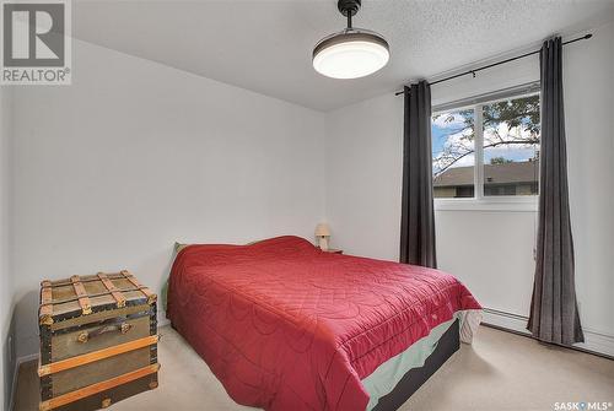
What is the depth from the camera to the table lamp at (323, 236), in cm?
402.7
